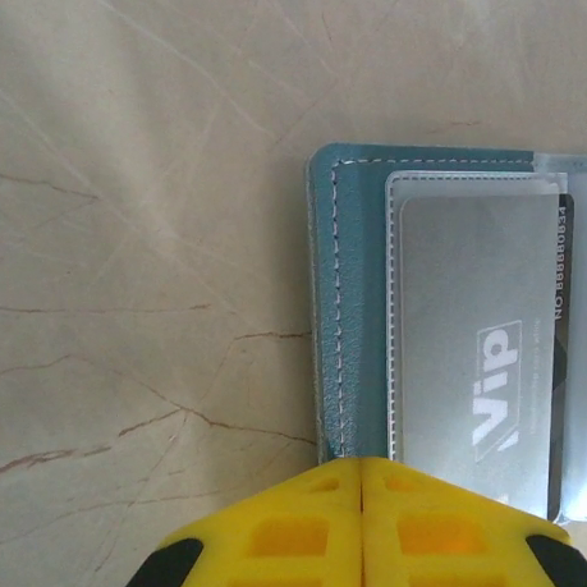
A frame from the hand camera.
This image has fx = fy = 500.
(1) Along the approach axis only, how far from the fingertips to the silvery credit card? Measure in centimeters.
Solution: ~2.8 cm.
(2) sideways and vertical correction to aim the gripper at the silvery credit card? Measure in centimeters.
Solution: Right by 2.5 cm, up by 3.1 cm.
